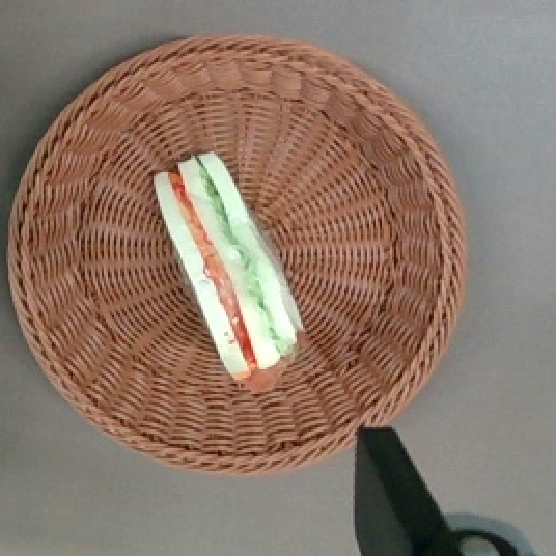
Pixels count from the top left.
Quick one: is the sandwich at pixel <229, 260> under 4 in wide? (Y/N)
Y
